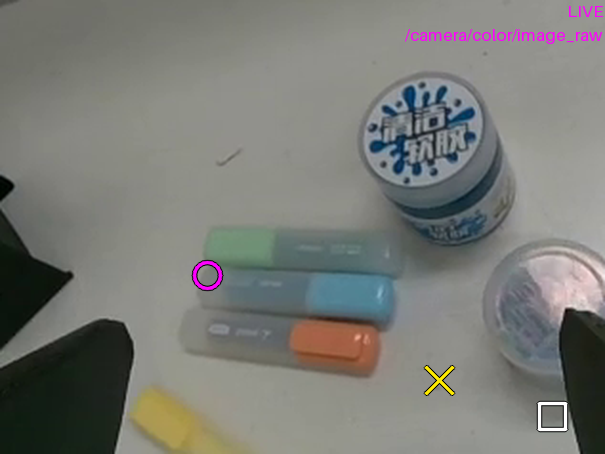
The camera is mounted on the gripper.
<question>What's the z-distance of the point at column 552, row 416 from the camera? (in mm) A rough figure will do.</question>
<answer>343 mm</answer>
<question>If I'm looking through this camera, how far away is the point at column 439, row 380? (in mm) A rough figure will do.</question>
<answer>372 mm</answer>
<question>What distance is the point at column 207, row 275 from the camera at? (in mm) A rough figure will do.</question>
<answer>442 mm</answer>
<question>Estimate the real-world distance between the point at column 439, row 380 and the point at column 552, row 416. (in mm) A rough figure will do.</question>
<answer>58 mm</answer>
